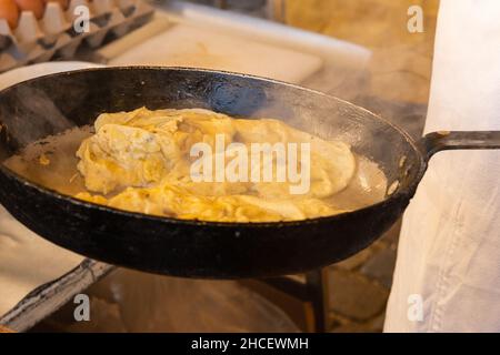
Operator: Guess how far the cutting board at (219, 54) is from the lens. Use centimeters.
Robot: Estimated at 123.2 centimeters.
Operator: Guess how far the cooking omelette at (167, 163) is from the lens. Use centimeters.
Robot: Estimated at 77.9 centimeters.
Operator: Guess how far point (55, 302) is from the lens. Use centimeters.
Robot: Estimated at 84.2 centimeters.
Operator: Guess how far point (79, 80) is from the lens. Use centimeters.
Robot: Estimated at 82.2 centimeters.
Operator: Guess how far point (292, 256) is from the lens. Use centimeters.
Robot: Estimated at 66.5 centimeters.
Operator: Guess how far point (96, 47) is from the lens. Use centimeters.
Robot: Estimated at 129.6 centimeters.
